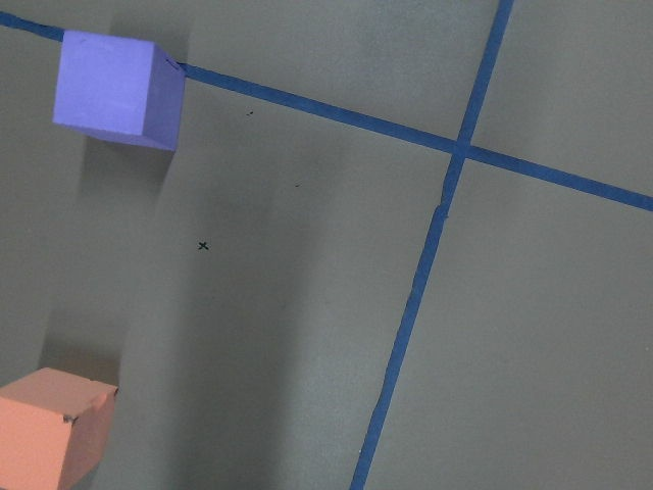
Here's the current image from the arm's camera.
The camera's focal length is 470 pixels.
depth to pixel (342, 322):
35.9 centimetres
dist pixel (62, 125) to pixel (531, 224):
33.2 centimetres
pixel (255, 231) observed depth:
35.9 centimetres
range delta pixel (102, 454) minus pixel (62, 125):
6.1 centimetres
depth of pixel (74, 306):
36.5 centimetres
